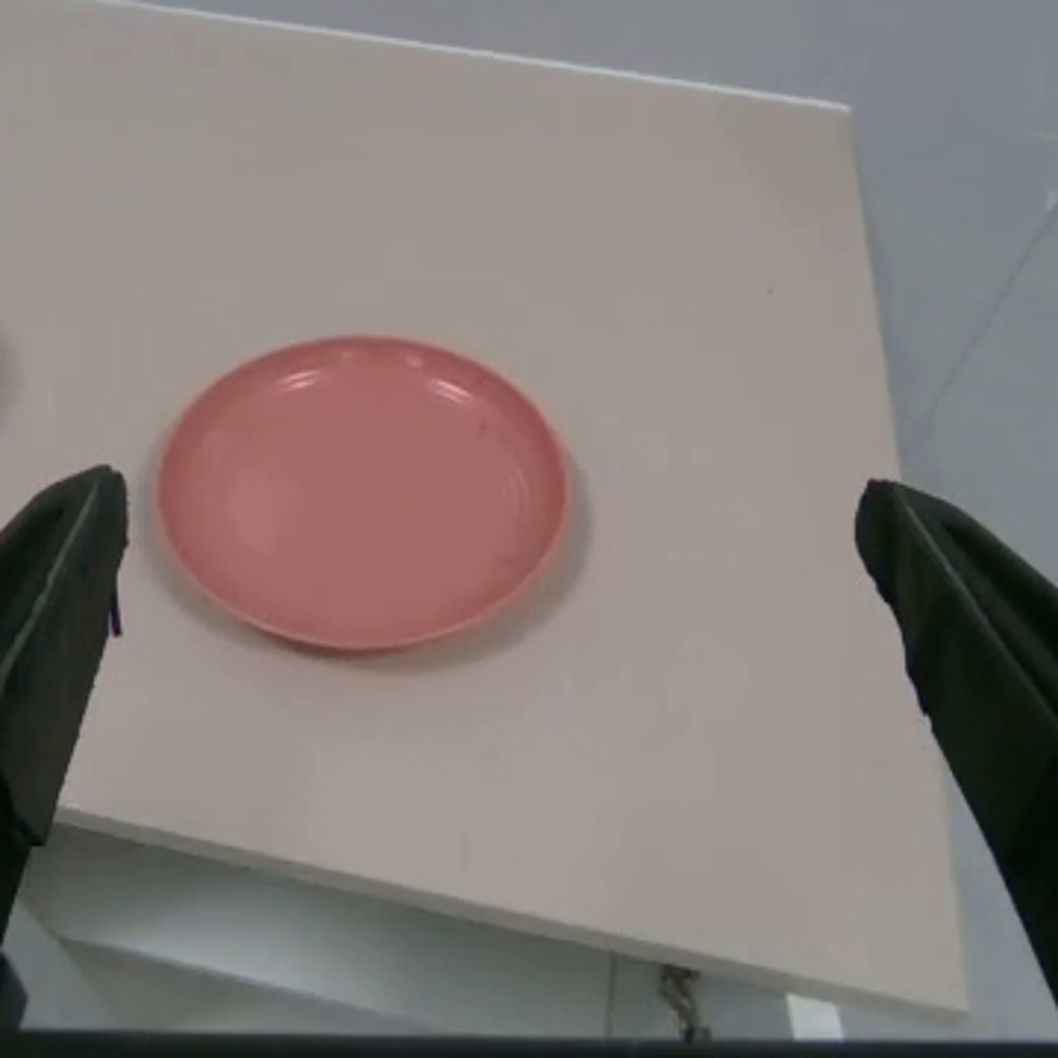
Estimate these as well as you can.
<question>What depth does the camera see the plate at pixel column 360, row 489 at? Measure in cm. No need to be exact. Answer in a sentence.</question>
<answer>The camera is separated from the plate at pixel column 360, row 489 by 45 cm.</answer>
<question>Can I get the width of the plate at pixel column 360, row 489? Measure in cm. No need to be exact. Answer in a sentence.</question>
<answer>To fit around the plate at pixel column 360, row 489, the fingers should spread 18 cm.</answer>
